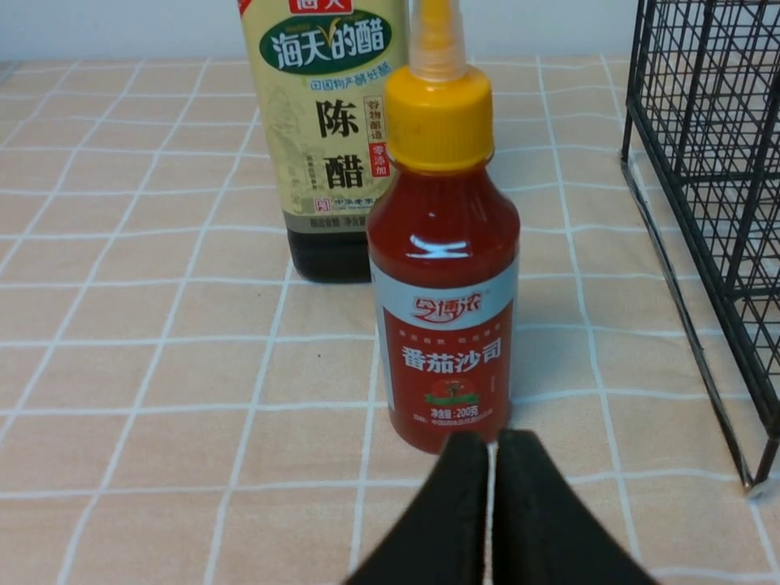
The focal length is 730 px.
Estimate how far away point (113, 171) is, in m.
0.427
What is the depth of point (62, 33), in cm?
53.5
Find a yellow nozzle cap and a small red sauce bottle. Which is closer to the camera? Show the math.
Yellow nozzle cap: pixel (439, 90), depth ≈ 18.7 cm
Small red sauce bottle: pixel (443, 230), depth ≈ 20.8 cm
Depths: 18.7 < 20.8
Closer to the camera: yellow nozzle cap
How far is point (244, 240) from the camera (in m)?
0.381
